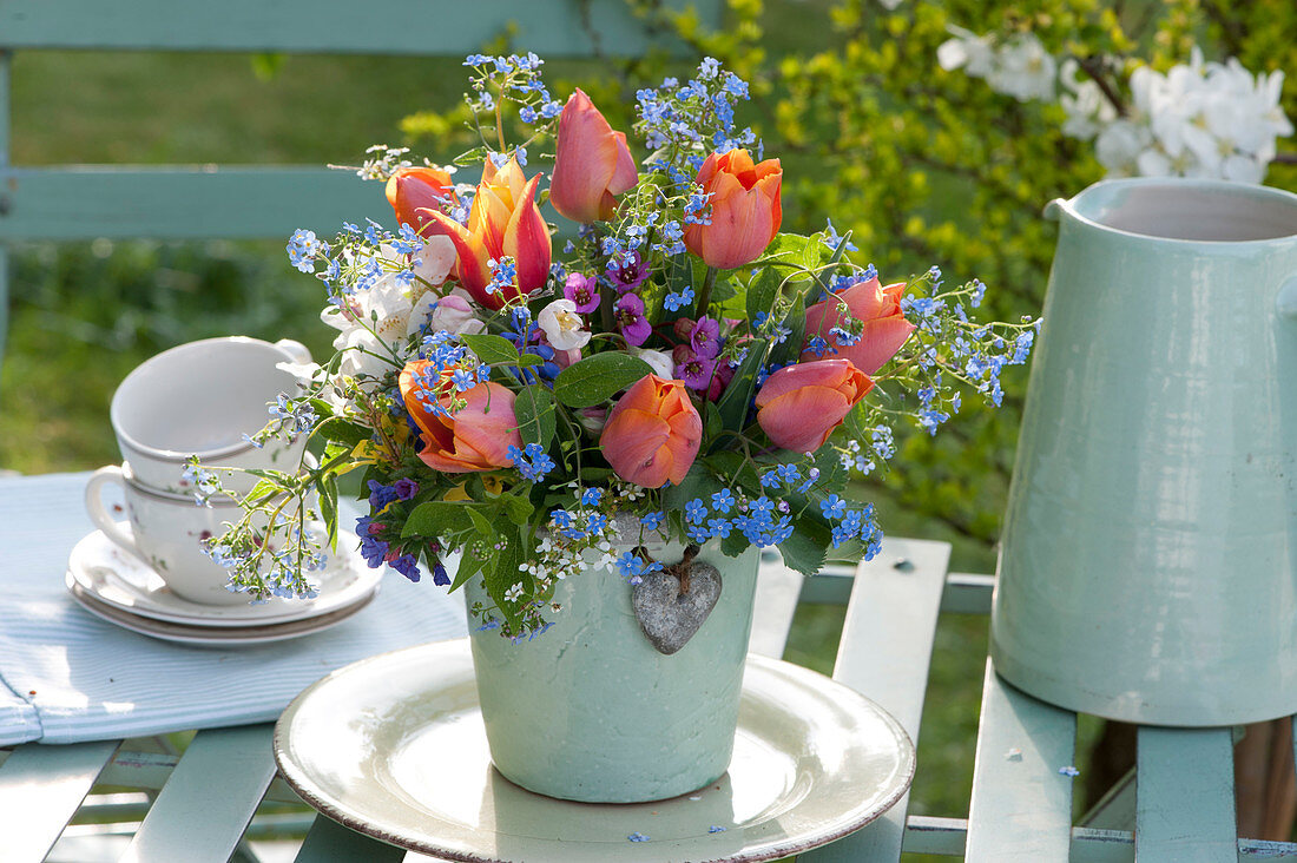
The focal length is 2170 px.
I'd like the distance from the camera to the white saucer at (x=215, y=633).
(A) 1.098 m (B) 2.322 m
A
please estimate depth for the white teacup at (x=205, y=412)
(A) 0.735 m (B) 1.184 m
B
the depth at the flower bouquet at (x=601, y=412)?
(A) 1.373 m (B) 0.891 m (C) 2.115 m (D) 3.260 m
B
Next, the distance between the mint green ceramic pot at (x=617, y=690) and the white teacup at (x=205, y=412).
(A) 0.586 m (B) 0.350 m (C) 0.125 m (D) 0.209 m
B
Kindly provide the distance between the flower bouquet at (x=601, y=412) and the white saucer at (x=215, y=633).
(A) 0.677 m (B) 0.308 m
B
Is the mint green ceramic pot at (x=617, y=690) less than 0.5 m away from where the picture was taken?
(A) No (B) Yes
A
